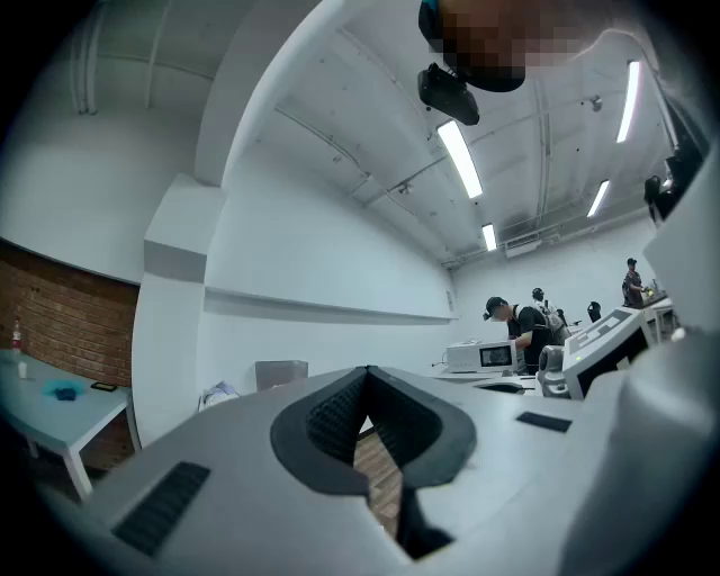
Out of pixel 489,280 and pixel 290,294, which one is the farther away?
pixel 489,280
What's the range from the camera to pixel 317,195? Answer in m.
1.76 m
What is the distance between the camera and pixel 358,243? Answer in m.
2.06 m
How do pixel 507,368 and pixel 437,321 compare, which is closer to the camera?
pixel 507,368
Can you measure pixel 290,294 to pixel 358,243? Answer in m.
1.10 m
